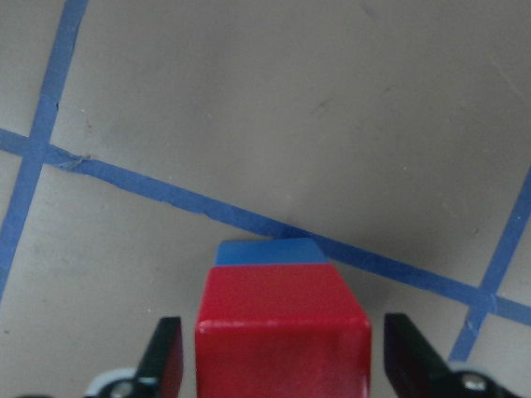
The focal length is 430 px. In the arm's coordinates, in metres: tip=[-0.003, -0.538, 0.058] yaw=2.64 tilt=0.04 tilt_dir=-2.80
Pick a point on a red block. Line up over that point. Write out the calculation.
Red block: at (281, 345)
Going straight down, the gripper lands at: (282, 336)
Error right in the picture ≈ -0.004 m
Error up in the picture ≈ 0.013 m (as if seen from straight overhead; perspective puts the point's pixel below the landing spot)
Picture right, in the arm's axes = (cos(yaw), sin(yaw)) = (cos(2.64), sin(2.64)) = (-0.877, 0.481)
Picture up, in the arm's axes = (-sin(yaw), cos(yaw)) = (-0.481, -0.877)
Move = error right × picture right + error up × picture up = -0.004 × (-0.877, 0.481) + 0.013 × (-0.481, -0.877) = (-0.003, -0.013) m
New position = tip + move = (-0.003, -0.538) + (-0.003, -0.013) = (-0.006, -0.551) m
Distance to move = √((-0.003)² + (-0.013)²) = 0.013 m
Lined up before the move (within 0.02 m)? 0.013 < 0.02, so yes
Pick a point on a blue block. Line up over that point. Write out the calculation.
Blue block: at (272, 251)
Going straight down, the gripper lands at: (282, 336)
Error right in the picture ≈ -0.001 m
Error up in the picture ≈ 0.022 m
Picture right, in the arm's axes = (cos(yaw), sin(yaw)) = (cos(2.64), sin(2.64)) = (-0.877, 0.481)
Picture up, in the arm's axes = (-sin(yaw), cos(yaw)) = (-0.481, -0.877)
Move = error right × picture right + error up × picture up = -0.001 × (-0.877, 0.481) + 0.022 × (-0.481, -0.877) = (-0.010, -0.020) m
New position = tip + move = (-0.003, -0.538) + (-0.010, -0.020) = (-0.013, -0.558) m
Distance to move = √((-0.010)² + (-0.020)²) = 0.022 m
Lined up before the move (within 0.02 m)? 0.022 ≥ 0.02, so no
